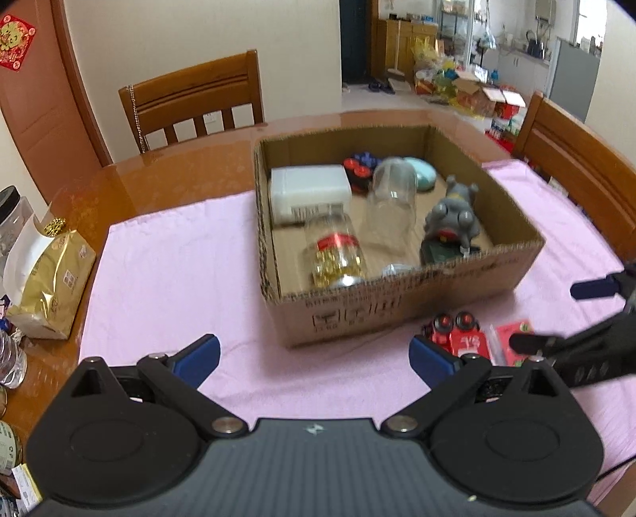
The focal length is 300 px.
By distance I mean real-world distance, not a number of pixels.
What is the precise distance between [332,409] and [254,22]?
6.553 ft

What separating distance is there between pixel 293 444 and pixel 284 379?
7.06 inches

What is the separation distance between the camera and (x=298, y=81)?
1714 mm

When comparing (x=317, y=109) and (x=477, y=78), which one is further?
(x=477, y=78)

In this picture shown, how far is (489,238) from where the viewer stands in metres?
0.291

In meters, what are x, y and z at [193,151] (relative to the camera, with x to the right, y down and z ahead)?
(-0.226, -0.217, 0.488)

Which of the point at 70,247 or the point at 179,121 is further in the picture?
the point at 179,121

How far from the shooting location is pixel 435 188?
35.1 centimetres

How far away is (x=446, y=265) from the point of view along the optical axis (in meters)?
0.194

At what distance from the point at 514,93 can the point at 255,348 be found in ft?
11.991

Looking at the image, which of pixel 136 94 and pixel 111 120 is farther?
pixel 111 120

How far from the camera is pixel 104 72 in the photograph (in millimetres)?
1229

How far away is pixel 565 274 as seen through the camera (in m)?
0.266

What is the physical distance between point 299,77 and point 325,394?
2019 mm

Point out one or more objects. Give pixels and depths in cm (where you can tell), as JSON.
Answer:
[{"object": "cardboard box", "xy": [398, 302], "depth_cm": 21.6}, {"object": "grey toy animal", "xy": [451, 217], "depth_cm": 26.4}, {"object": "white plastic container", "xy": [308, 191], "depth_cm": 29.0}, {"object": "pale blue round case", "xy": [423, 175], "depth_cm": 33.5}, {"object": "clear empty jar", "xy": [392, 207]}]

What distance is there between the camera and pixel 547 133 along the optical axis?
425mm

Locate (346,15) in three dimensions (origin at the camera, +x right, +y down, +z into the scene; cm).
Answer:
(39.1, -311.6, 264.4)

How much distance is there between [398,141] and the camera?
1.221 feet
